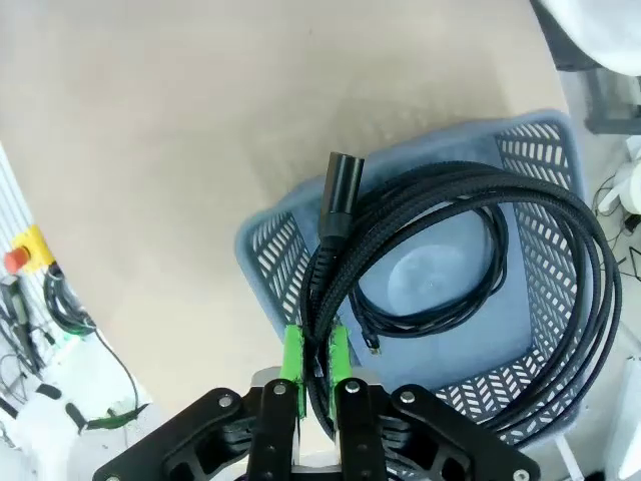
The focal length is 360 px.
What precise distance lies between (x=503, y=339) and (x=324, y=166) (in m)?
0.276

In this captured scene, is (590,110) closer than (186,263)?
No

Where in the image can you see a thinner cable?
(451, 319)

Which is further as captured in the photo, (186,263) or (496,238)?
(186,263)

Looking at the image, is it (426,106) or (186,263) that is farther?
(186,263)

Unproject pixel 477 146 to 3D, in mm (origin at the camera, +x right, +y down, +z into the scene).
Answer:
(140, -89, 294)

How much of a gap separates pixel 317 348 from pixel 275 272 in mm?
113

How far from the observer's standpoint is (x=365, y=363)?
1.275 feet

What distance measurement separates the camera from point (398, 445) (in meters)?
0.098

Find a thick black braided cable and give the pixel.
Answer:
[471, 184]

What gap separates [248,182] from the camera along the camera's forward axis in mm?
325

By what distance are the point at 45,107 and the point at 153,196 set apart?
181mm

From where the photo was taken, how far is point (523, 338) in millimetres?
368

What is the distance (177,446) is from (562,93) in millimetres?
384

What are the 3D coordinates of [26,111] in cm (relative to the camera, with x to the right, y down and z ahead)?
(-34.6, -15.9, 30.5)

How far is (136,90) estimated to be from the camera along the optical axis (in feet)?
0.971

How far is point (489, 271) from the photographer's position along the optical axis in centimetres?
33.2

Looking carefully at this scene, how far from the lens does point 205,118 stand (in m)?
0.305

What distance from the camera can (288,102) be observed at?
29.6 centimetres
